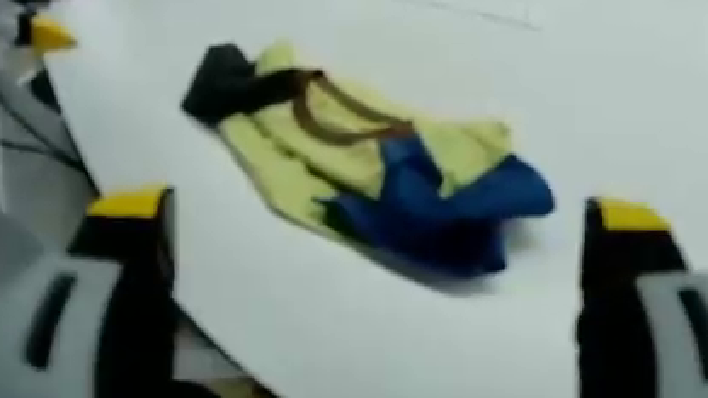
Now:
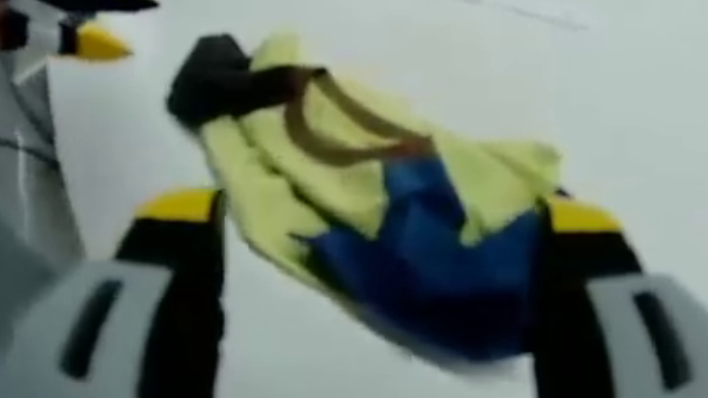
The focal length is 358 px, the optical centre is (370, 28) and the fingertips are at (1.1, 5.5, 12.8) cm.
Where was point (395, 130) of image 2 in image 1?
[383, 116]
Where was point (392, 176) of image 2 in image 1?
[386, 151]
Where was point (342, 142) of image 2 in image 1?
[343, 127]
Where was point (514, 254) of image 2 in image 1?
[480, 203]
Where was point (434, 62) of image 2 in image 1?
[409, 60]
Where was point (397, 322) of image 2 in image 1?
[403, 256]
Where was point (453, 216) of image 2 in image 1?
[433, 178]
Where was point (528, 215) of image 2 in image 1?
[488, 173]
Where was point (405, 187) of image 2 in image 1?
[396, 158]
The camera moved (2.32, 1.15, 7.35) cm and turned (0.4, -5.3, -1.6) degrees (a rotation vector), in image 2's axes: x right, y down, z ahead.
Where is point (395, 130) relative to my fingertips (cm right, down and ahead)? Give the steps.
Same point in image 1: (383, 116)
Lens distortion: small
With the camera's turn undone = (383, 116) rotated by (-0.4, 5.3, 1.6) degrees = (414, 120)
Shift in x = 414 - 395 = 19 px
Pixels from centre = 414 - 370 = 44 px
Depth = (focal length * move right - pixels from centre * move ahead) / shift = (358 * 2.32 - 44 * 7.35) / 19 = (830.56 - 323.4) / 19 = 507.16 / 19 = 26.7 cm
Right of the camera ~ 1.9 cm
Down from the camera ~ 7.8 cm
From the fingertips = (right, down, depth) - fingertips = (1.9, 7.8, 26.7) - (1.1, 5.5, 12.8) = (0.8, 2.3, 13.9) cm
Between the fingers? no
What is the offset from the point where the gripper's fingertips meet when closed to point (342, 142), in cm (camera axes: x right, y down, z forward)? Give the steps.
Same point in image 1: (343, 127)
Lens distortion: small
With the camera's turn undone = (343, 127) rotated by (-0.4, 5.3, 1.6) degrees = (373, 129)
Shift in x = 373 - 342 = 31 px
Pixels from centre = 373 - 370 = 3 px
Depth = (focal length * move right - pixels from centre * move ahead) / shift = (358 * 2.32 - 3 * 7.35) / 31 = (830.56 - 22.05) / 31 = 808.51 / 31 = 26.1 cm
Right of the camera ~ -2.1 cm
Down from the camera ~ 8.6 cm
From the fingertips = (right, down, depth) - fingertips = (-2.1, 8.6, 26.1) - (1.1, 5.5, 12.8) = (-3.2, 3.1, 13.3) cm
Between the fingers? no
